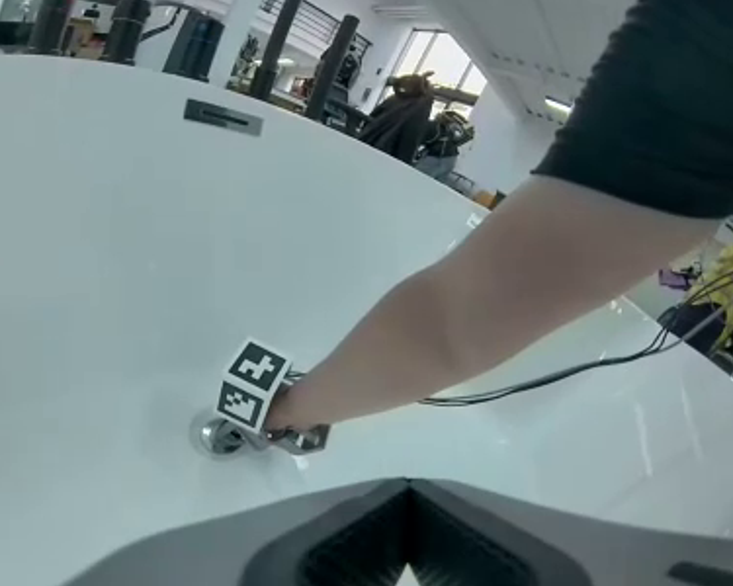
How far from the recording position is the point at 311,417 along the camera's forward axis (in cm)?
36.2

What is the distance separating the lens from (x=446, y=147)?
2.94m

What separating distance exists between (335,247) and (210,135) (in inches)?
11.16

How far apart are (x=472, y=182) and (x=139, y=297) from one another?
6.23 m

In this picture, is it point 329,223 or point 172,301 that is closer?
point 172,301

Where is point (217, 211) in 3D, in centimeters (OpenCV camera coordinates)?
(-21.1, -11.9, 40.7)

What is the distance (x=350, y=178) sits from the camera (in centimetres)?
53.7

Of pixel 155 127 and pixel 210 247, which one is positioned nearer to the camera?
pixel 155 127

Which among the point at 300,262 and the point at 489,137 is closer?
the point at 300,262

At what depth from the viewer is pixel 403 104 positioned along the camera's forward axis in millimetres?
1514

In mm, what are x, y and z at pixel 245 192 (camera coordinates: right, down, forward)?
(-178, -150, 424)

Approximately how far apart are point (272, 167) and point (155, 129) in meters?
0.17

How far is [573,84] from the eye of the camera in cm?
303.1

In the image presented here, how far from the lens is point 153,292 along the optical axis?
1.246ft

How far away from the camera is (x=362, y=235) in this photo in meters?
0.60

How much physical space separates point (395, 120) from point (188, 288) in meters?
1.48

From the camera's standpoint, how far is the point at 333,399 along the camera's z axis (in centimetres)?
32.9
